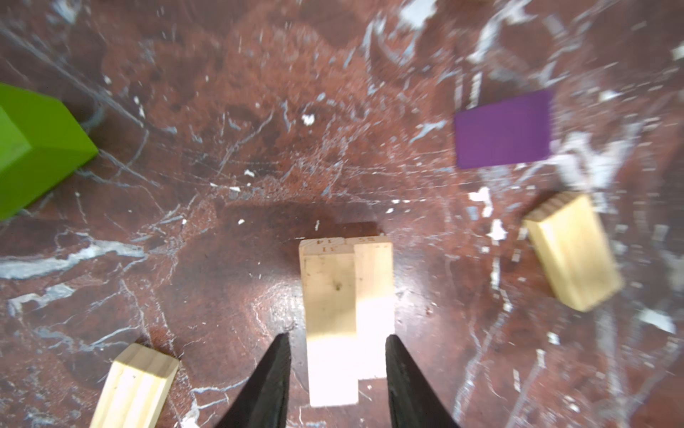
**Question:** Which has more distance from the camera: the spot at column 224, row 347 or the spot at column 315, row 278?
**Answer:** the spot at column 224, row 347

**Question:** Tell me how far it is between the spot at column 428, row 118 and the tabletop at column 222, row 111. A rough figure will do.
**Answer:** about 0.11 m

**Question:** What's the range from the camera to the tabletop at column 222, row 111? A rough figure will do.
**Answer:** about 0.13 m

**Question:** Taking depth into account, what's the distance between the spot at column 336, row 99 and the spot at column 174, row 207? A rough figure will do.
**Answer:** about 0.10 m

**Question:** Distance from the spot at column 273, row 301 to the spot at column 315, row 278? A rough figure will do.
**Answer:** about 0.05 m

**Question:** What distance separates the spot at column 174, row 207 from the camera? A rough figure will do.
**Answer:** about 0.13 m

